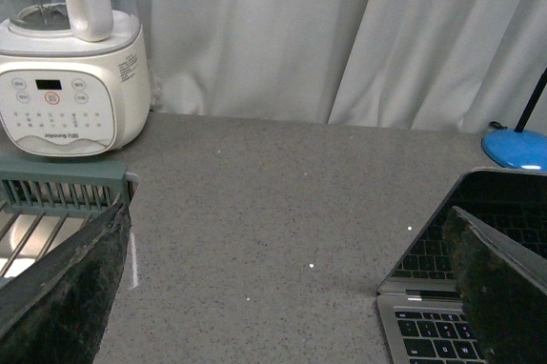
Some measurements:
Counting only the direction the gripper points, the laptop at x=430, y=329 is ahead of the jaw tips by 6.0 inches.
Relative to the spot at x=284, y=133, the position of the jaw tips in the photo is lower.
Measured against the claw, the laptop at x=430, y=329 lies right.
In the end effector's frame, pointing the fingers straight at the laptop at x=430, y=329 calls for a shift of 6.6 inches right and 10.7 inches down.
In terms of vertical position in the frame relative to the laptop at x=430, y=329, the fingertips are further up.
